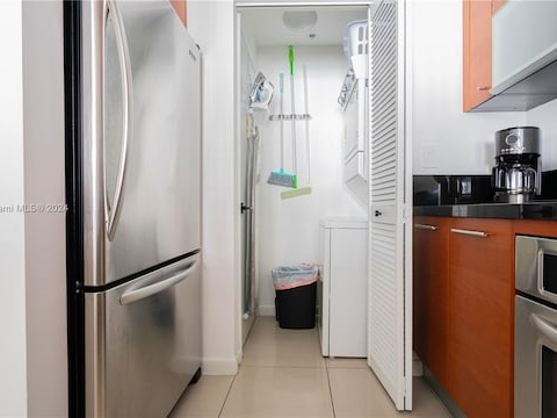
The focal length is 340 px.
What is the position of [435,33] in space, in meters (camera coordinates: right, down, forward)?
(0.87, -0.97, 1.81)

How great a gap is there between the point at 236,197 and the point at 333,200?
117 centimetres

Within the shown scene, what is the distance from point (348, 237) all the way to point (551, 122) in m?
1.16

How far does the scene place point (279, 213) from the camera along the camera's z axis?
2875 mm

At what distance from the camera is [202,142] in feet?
6.05

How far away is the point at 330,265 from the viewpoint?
202cm

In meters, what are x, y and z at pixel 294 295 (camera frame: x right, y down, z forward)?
(0.12, 0.64, 2.47)

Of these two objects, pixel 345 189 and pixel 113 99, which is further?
pixel 345 189

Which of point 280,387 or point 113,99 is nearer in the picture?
point 113,99

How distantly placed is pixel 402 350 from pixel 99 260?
1.21m

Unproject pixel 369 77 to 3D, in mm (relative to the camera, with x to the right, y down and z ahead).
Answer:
(526, -757, 1908)

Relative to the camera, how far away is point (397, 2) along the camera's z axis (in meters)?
1.40

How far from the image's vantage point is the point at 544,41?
1.22 meters

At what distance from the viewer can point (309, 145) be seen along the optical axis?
2841 mm

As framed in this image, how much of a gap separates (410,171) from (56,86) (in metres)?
1.26

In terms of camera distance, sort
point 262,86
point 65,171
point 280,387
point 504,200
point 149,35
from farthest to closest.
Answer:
point 262,86
point 280,387
point 504,200
point 149,35
point 65,171

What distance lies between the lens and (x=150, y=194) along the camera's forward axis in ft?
3.86

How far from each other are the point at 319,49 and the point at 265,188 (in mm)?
1271

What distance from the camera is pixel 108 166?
3.11 ft

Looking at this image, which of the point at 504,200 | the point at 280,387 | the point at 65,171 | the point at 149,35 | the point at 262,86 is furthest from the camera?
the point at 262,86

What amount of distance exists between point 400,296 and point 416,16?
4.98 ft

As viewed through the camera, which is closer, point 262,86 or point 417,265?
point 417,265

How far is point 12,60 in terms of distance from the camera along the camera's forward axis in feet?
2.59
